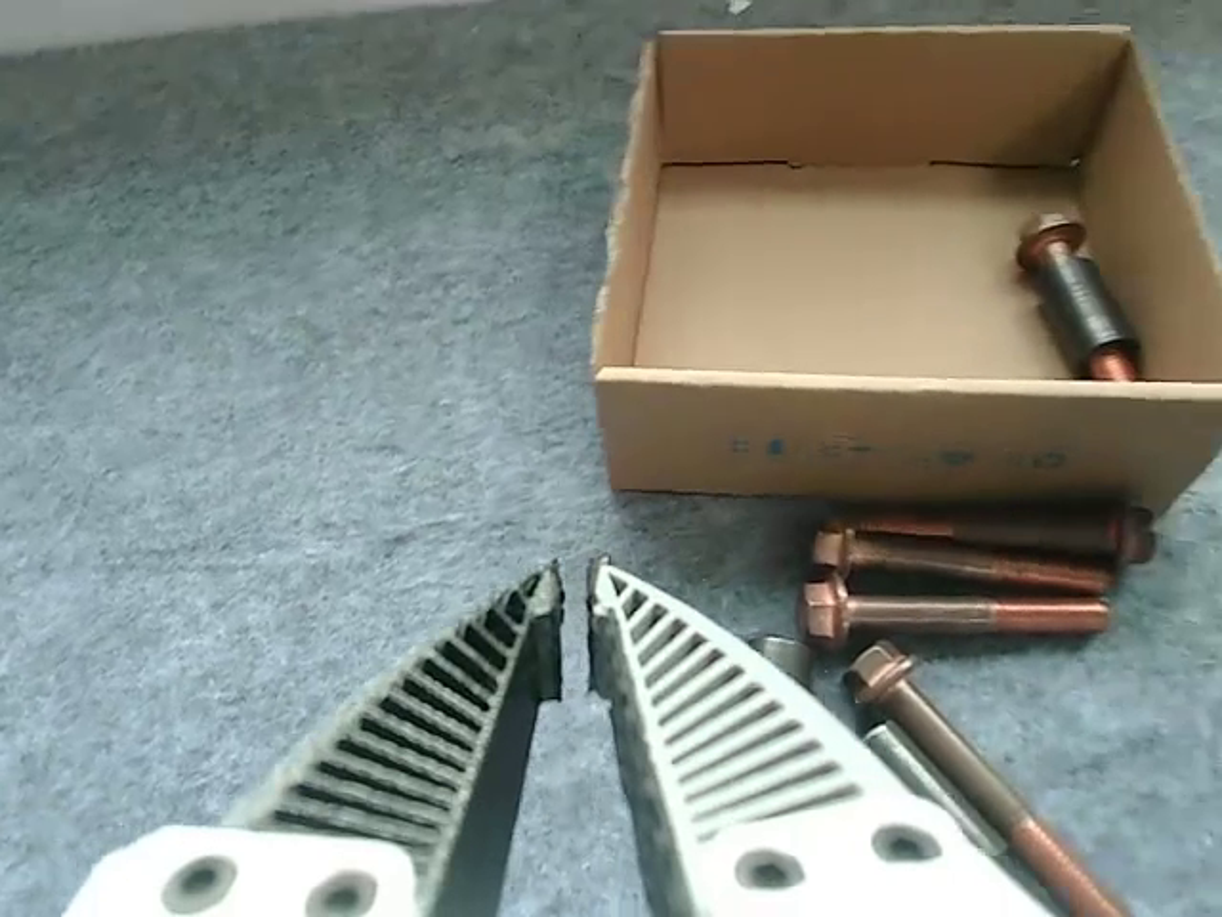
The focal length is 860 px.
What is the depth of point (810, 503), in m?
0.24
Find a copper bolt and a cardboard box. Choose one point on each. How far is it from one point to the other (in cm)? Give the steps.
Copper bolt: at (842, 549), depth ≈ 21.9 cm
Cardboard box: at (816, 325), depth ≈ 27.9 cm
Offset in the image plane ≈ 6.7 cm
Depth offset = 27.9 - 21.9 = 6.0 cm
Distance = √(offset in the image plane² + depth offset²) = √(6.7² + 6.0²) = 9.0 cm
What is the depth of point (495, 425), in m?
0.27
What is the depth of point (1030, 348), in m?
0.27
